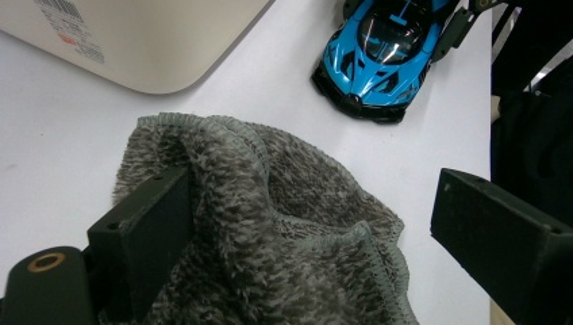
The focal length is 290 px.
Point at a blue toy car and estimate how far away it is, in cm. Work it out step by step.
Location: (369, 75)
Edges: (340, 29), (427, 71)
Apparent span = sqrt((427 - 340)^2 + (71 - 29)^2) = 97 px
True span ≈ 6.4 cm
Depth = focal length * true span / apparent span = 290 * 6.4 / 97 = 19.1 cm
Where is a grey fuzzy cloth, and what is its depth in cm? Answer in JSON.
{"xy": [291, 260], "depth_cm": 9.0}
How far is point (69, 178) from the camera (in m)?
0.15
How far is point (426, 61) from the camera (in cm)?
19.3
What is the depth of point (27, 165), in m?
0.15
